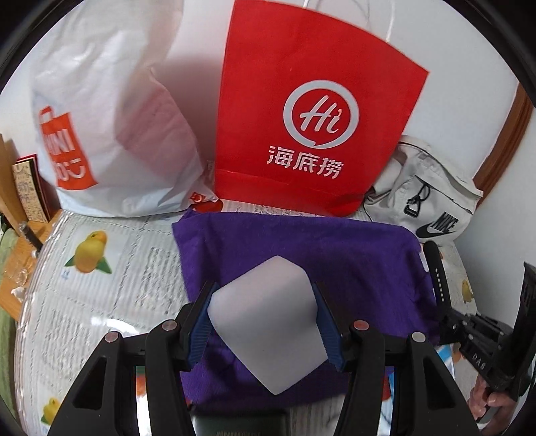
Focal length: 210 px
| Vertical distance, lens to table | 21.9 cm |
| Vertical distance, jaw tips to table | 9.7 cm |
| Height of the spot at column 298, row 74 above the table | 19.5 cm |
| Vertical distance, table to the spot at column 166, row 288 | 0.0 cm |
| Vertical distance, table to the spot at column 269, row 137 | 11.3 cm |
